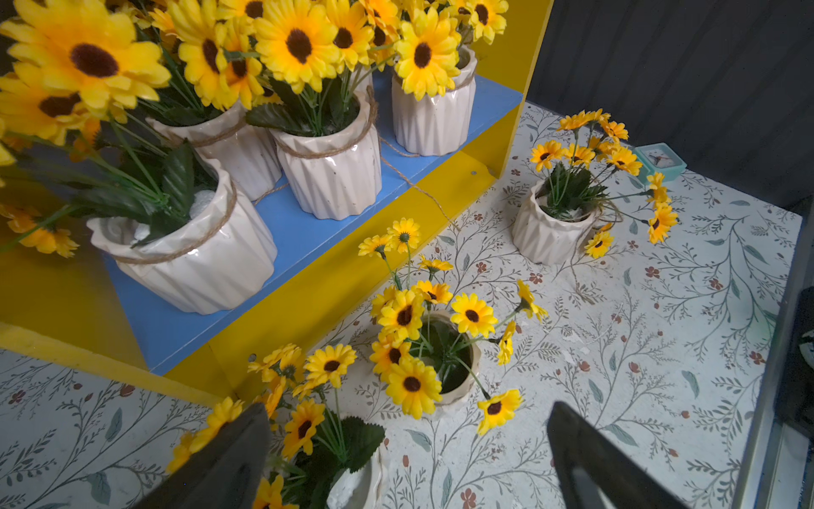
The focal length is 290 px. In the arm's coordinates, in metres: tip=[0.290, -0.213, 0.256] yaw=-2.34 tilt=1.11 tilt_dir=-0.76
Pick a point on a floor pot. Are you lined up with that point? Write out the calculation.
Floor pot: pixel (207, 266)
Where the gripper would land, going straight down: (414, 461)
Gap right in the picture ≈ -0.133 m
Gap up in the picture ≈ 0.091 m
Picture right, in the arm's axes = (cos(yaw), sin(yaw)) = (cos(-2.34), sin(-2.34)) = (-0.696, -0.718)
Picture up, in the arm's axes = (-sin(yaw), cos(yaw)) = (0.718, -0.696)
Move = gap right × picture right + gap up × picture up = -0.133 × (-0.696, -0.718) + 0.091 × (0.718, -0.696) = (0.158, 0.032) m
Goal = tip + move = (0.290, -0.213) + (0.158, 0.032) = (0.448, -0.181) m
Distance to move = √(0.158² + 0.032²) = 0.161 m
Lined up (within 0.02 m)? 0.161 ≥ 0.02, so no
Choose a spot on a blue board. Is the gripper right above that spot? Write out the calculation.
Blue board: pixel (171, 333)
Where the gripper would land, going straight down: (414, 461)
Gap right in the picture ≈ -0.184 m
Gap up in the picture ≈ 0.071 m
Picture right, in the arm's axes = (cos(yaw), sin(yaw)) = (cos(-2.34), sin(-2.34)) = (-0.696, -0.718)
Picture up, in the arm's axes = (-sin(yaw), cos(yaw)) = (0.718, -0.696)
Move = gap right × picture right + gap up × picture up = -0.184 × (-0.696, -0.718) + 0.071 × (0.718, -0.696) = (0.179, 0.083) m
Goal = tip + move = (0.290, -0.213) + (0.179, 0.083) = (0.469, -0.130) m
Distance to move = √(0.179² + 0.083²) = 0.197 m
Lined up (within 0.02 m)? 0.197 ≥ 0.02, so no
